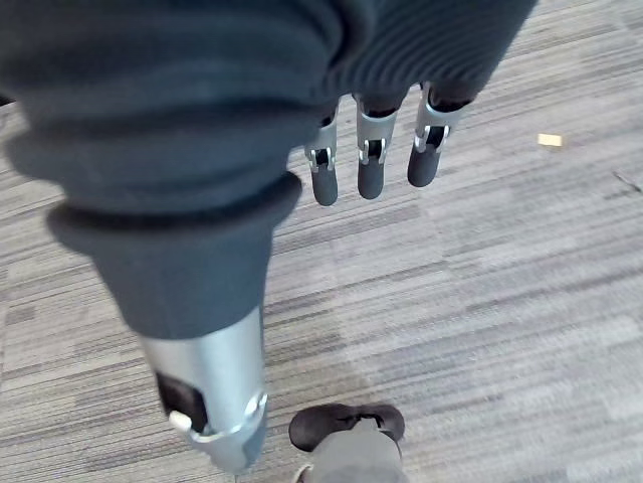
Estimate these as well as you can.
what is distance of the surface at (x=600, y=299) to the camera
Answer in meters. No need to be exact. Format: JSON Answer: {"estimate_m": 0.50}
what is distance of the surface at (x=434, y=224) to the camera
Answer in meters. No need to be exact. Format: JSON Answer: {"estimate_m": 0.56}
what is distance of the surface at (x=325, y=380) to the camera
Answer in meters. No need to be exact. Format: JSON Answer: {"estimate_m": 0.52}
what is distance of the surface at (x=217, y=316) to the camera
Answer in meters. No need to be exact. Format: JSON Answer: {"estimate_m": 0.07}
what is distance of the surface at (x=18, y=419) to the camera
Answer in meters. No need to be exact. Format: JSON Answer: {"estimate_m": 0.59}
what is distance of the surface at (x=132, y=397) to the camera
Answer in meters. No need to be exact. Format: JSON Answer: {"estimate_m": 0.56}
